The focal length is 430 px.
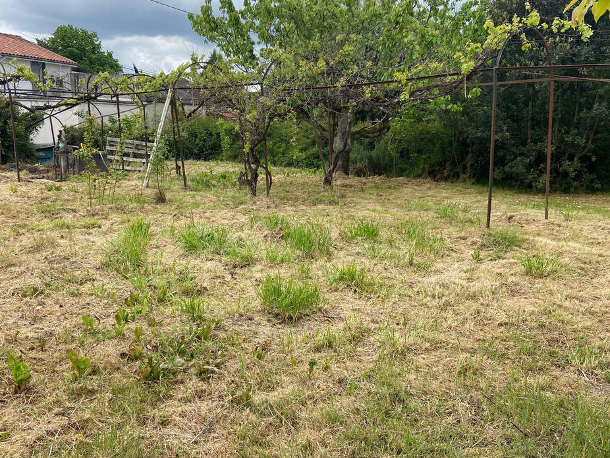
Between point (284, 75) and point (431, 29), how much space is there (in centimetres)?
347

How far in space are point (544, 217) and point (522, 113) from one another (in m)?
5.40

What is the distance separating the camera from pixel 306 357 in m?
2.72

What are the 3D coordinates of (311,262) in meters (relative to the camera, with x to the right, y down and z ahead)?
(0.06, 0.34, 4.44)

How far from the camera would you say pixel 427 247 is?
194 inches

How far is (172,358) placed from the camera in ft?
8.61

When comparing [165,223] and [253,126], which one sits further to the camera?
[253,126]

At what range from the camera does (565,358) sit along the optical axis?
8.95 ft

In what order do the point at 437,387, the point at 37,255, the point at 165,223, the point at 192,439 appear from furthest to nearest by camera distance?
the point at 165,223 > the point at 37,255 > the point at 437,387 > the point at 192,439

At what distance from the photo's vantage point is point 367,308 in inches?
136

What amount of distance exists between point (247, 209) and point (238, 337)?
4.51 metres

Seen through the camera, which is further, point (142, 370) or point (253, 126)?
point (253, 126)

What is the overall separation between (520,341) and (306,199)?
5986 mm

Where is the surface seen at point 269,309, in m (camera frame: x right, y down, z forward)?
(-0.27, 0.62, 3.34)

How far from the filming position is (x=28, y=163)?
13.2 m

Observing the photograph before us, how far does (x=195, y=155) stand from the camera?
58.6ft

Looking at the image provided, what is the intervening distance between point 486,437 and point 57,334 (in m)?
2.64

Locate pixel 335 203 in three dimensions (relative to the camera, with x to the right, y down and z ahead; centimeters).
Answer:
(57, -49, 822)

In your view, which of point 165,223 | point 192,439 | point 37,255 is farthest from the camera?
point 165,223

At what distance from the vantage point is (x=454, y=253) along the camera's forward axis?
4.87 meters

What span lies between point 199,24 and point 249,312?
9.18m

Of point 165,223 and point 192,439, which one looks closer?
point 192,439

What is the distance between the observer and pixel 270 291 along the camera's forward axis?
341cm
